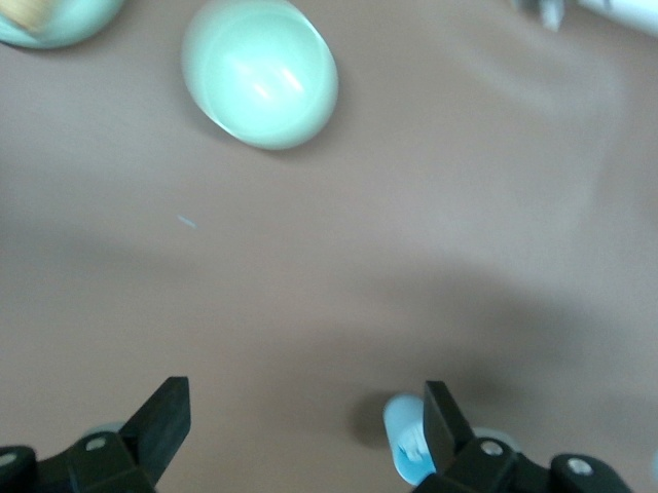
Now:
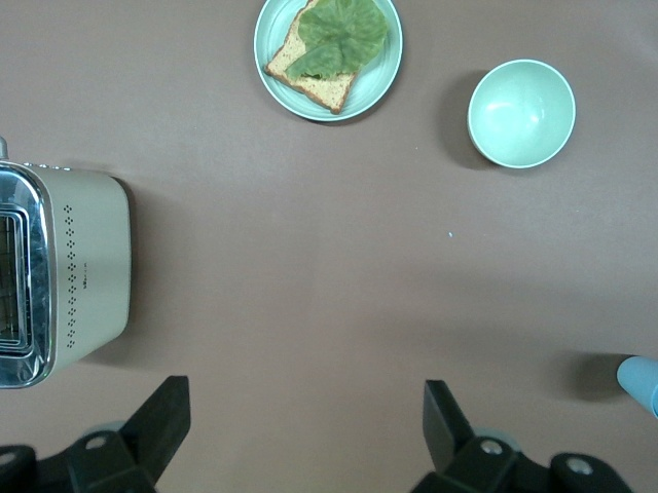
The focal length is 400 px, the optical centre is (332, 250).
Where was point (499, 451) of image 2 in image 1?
on the gripper
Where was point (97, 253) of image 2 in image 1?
out of view
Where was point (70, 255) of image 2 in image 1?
out of view
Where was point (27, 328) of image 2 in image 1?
out of view
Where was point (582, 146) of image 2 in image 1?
[355, 132]
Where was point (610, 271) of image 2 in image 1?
[377, 286]
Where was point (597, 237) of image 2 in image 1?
[365, 244]
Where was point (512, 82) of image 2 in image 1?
[266, 36]
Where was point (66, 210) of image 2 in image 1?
out of view
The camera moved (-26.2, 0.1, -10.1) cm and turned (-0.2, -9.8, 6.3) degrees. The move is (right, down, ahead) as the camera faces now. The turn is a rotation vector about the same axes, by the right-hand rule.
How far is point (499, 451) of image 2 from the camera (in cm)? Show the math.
Same point in image 1: it moves with the camera, so can't triangulate
Estimated depth ≈ 10.4 cm
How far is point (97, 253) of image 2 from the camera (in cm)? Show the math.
Same point in image 1: out of view, so can't triangulate
Estimated depth ≈ 50.3 cm
